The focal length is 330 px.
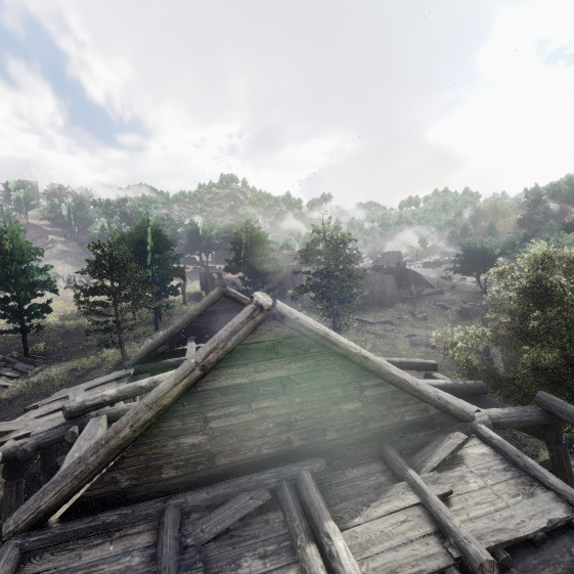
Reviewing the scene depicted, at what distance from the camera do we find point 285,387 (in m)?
6.05

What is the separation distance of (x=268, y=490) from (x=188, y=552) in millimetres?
1462

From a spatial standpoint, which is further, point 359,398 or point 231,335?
point 359,398

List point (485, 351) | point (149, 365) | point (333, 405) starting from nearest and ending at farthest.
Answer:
point (333, 405) < point (149, 365) < point (485, 351)

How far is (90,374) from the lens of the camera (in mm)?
22303

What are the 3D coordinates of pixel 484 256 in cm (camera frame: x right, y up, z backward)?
(3056, 466, -5117)

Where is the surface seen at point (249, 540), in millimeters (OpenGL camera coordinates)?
(-565, -3775, -4851)

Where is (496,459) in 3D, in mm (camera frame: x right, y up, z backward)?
(4032, -3339, -6360)

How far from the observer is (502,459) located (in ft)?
20.9

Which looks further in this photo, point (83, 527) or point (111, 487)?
point (111, 487)

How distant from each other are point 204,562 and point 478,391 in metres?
8.95

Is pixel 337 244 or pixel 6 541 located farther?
pixel 337 244

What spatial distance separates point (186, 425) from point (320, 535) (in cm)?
268

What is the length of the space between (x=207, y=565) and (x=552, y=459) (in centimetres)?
848

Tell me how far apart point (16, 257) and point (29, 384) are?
30.7ft

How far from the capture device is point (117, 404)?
10.6 metres

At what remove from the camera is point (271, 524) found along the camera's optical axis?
5086 mm

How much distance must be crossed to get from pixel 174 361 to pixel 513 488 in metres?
12.2

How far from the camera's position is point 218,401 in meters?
5.74

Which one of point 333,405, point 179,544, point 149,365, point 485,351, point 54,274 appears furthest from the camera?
point 54,274

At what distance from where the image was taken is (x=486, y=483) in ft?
19.1

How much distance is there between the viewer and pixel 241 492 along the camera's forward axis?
18.2 feet

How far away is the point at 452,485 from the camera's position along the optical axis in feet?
19.0
